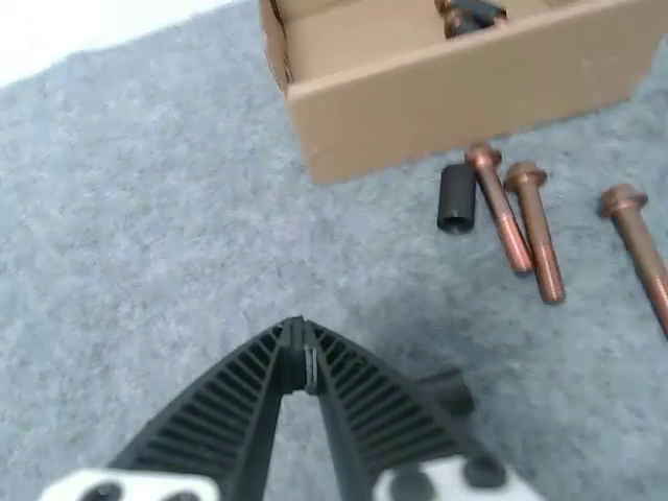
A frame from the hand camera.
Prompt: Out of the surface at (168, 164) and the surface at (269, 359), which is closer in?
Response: The surface at (269, 359)

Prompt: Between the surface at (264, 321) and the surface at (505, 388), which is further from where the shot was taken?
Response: The surface at (264, 321)

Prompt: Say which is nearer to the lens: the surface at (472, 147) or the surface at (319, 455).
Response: The surface at (319, 455)

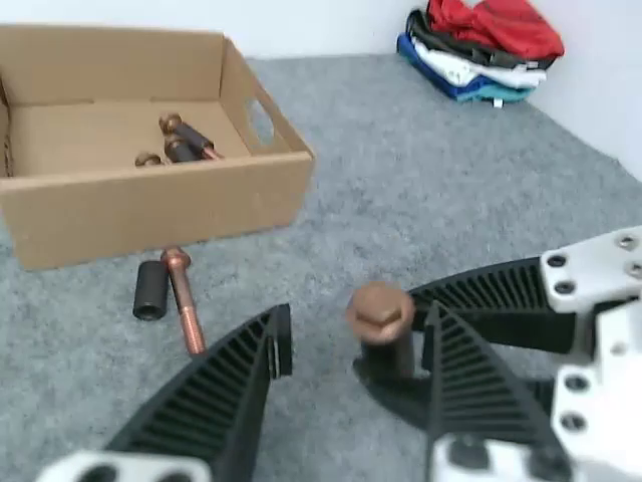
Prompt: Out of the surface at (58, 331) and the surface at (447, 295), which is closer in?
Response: The surface at (447, 295)

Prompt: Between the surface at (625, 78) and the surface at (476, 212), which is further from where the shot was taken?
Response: The surface at (625, 78)

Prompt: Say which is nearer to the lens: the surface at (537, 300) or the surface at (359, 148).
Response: The surface at (537, 300)

